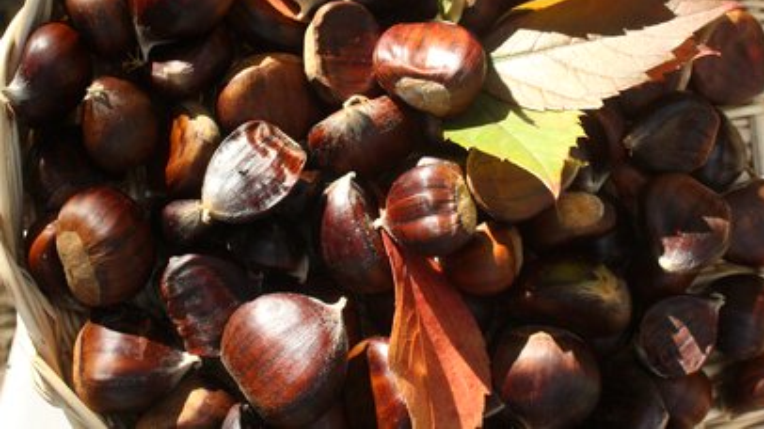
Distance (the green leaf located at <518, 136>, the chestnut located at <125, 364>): 12.6 cm
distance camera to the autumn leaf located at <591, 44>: 43.3 cm
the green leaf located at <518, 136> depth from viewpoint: 41.9 cm
